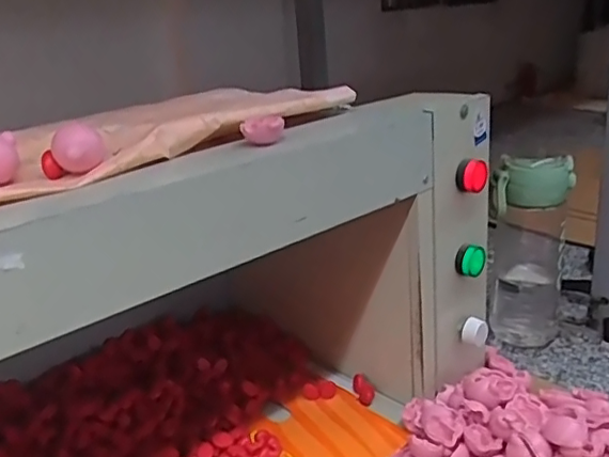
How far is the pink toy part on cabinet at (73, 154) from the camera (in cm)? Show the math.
Opposite edges: (41, 156), (105, 156)
Actual span: about 3.7 cm
Apparent span = 105 - 41 = 64 px
Focal length: about 610 px
Distance = focal length * actual span / apparent span = 610 * 3.7 / 64 = 35.3 cm
